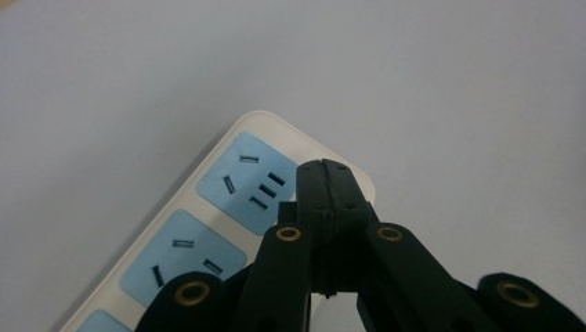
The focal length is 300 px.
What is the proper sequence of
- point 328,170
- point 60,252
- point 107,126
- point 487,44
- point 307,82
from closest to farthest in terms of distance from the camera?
point 328,170
point 60,252
point 107,126
point 307,82
point 487,44

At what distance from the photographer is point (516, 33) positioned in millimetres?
220

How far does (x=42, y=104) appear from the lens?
156 millimetres

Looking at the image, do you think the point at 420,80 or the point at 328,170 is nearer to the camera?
the point at 328,170

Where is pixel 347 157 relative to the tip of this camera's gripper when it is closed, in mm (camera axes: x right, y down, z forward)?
(21, -13, 55)

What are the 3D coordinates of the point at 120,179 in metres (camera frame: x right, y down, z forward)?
(-0.085, 0.006, 0.148)

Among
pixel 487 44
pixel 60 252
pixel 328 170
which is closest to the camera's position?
pixel 328 170

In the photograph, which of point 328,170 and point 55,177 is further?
point 55,177

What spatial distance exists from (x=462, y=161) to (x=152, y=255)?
6.70 inches

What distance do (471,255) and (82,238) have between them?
0.194 meters

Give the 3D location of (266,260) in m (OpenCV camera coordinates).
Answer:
(-0.006, 0.020, 0.063)

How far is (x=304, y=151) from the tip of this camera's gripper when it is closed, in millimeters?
25

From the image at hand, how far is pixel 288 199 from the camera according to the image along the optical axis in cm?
12.5

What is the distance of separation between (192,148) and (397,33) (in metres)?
0.156

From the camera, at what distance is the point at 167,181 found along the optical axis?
0.495 ft

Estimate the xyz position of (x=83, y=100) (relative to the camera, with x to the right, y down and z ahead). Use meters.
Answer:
(-0.112, -0.035, 0.159)

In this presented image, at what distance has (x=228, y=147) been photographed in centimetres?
12.9

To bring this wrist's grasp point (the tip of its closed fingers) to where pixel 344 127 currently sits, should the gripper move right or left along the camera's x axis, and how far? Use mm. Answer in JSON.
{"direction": "right", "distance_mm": 20}

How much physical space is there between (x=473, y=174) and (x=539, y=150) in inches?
2.10

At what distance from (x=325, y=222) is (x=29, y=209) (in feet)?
0.471

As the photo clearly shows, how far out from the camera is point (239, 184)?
0.407 ft

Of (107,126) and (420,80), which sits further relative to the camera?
(420,80)

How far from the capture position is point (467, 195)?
0.559 ft

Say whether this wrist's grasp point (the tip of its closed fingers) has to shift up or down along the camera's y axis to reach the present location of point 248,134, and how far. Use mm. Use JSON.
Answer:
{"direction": "up", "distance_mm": 21}

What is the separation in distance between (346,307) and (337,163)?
0.080m

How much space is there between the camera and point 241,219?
0.119 meters

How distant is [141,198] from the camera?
0.146 meters
